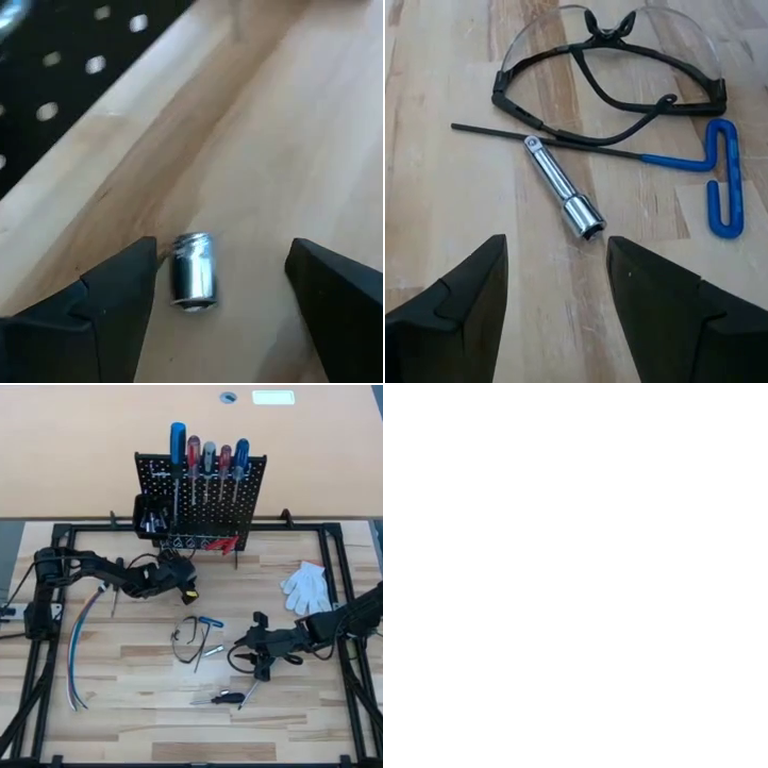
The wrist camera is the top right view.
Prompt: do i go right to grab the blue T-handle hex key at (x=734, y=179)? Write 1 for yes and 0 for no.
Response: 1

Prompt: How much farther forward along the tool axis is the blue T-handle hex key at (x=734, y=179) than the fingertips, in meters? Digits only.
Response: 0.082

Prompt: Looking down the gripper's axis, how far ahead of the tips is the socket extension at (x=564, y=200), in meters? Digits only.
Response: 0.073

